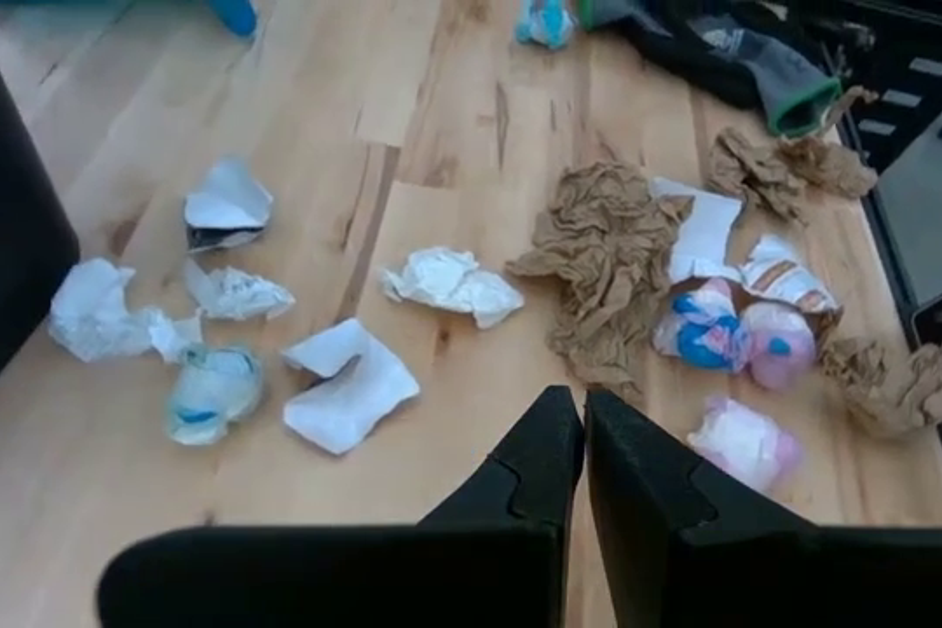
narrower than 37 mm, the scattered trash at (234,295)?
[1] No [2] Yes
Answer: 2
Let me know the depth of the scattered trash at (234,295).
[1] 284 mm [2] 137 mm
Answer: 1
